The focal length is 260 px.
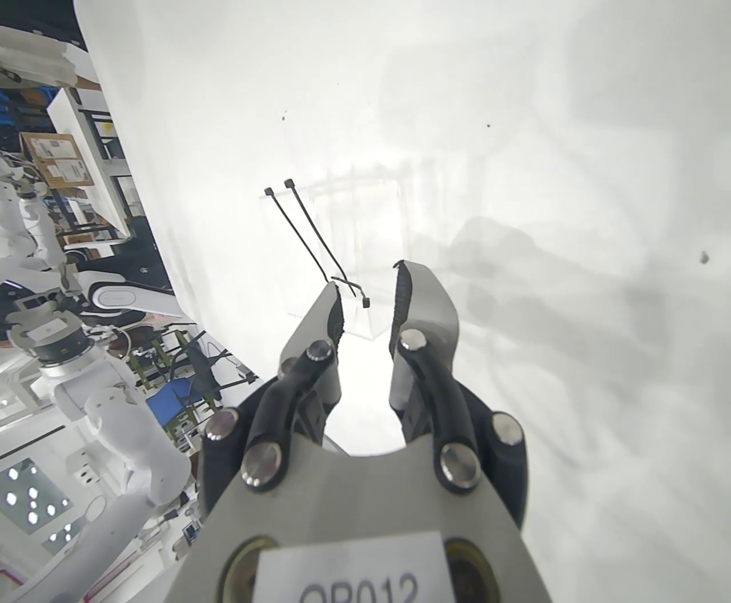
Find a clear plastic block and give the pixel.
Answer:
(369, 227)

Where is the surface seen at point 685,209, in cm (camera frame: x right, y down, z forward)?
(10.5, -2.5, 8.9)

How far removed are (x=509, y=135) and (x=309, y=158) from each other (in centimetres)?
13.9

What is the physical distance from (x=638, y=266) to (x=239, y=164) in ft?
1.017

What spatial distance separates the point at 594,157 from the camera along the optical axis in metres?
0.097

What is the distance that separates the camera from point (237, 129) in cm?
23.4

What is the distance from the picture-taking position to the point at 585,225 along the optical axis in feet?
0.348

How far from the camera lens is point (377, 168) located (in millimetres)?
156

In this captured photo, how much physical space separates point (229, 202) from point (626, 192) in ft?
1.122

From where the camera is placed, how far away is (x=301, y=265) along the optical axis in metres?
0.252

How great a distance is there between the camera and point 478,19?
101mm

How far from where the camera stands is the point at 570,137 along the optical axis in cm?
9.9

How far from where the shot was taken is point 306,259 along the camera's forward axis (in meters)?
0.242

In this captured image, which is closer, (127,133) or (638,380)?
(638,380)

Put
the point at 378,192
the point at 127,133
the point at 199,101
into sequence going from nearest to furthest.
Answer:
the point at 378,192
the point at 199,101
the point at 127,133

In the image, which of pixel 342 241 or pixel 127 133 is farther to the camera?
pixel 127 133

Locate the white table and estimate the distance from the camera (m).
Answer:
(514, 143), 0.110 m

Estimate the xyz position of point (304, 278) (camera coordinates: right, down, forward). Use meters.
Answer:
(-0.082, -0.003, 0.259)

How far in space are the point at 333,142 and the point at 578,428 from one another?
229 mm
